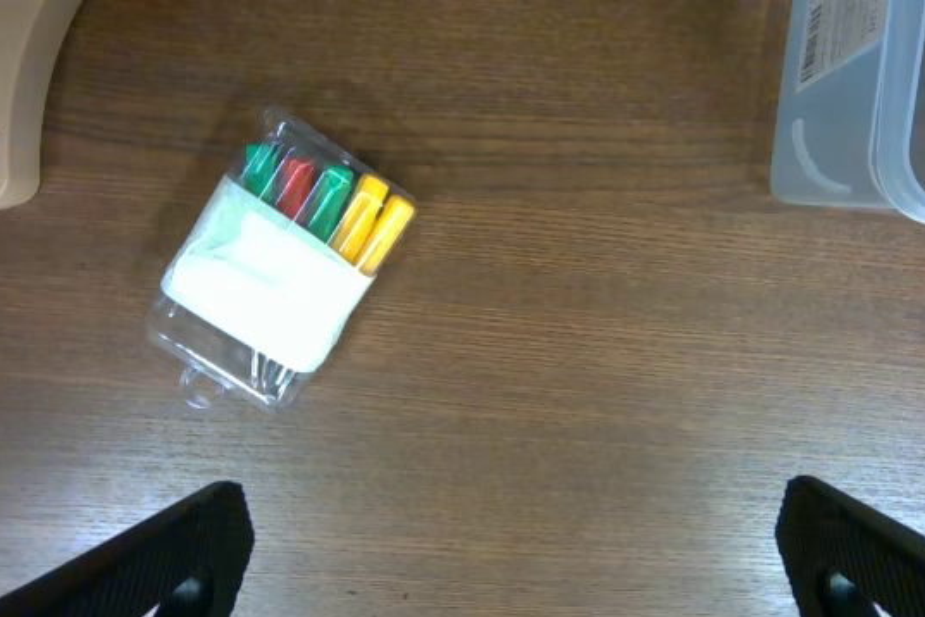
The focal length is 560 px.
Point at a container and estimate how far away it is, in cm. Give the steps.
Position in the image: (304, 218)
Opposite edges: (192, 231), (345, 323)
Apparent span = sqrt((345 - 192)^2 + (323 - 231)^2) = 179 px
Physical span ≈ 6.9 cm
Depth = focal length * physical span / apparent span = 560 * 6.9 / 179 = 21.6 cm
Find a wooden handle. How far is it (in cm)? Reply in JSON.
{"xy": [21, 24], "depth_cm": 22.1}
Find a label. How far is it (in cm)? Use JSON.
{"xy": [839, 31], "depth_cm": 19.0}
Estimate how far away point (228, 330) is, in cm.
22.3
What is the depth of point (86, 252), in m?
0.249
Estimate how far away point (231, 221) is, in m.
0.217
